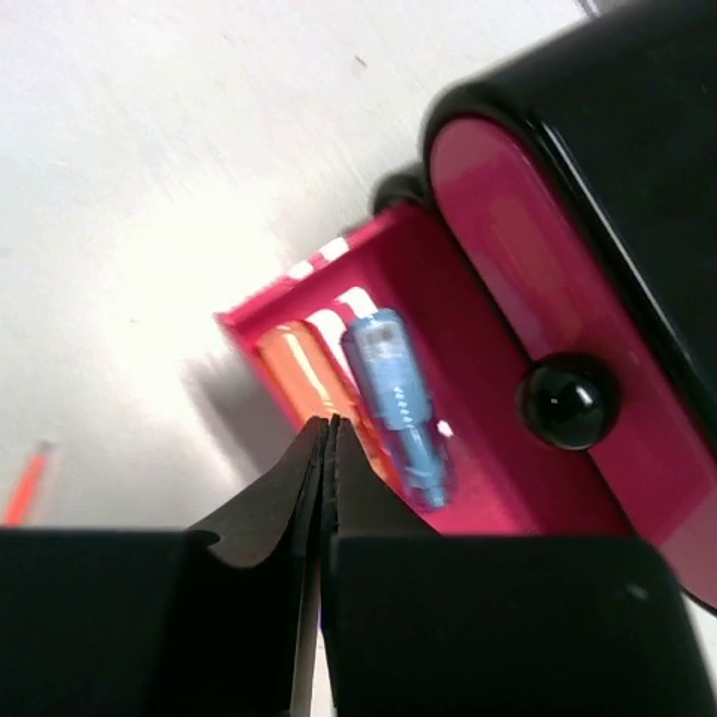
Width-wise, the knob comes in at 3 cm.
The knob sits 17 cm from the camera.
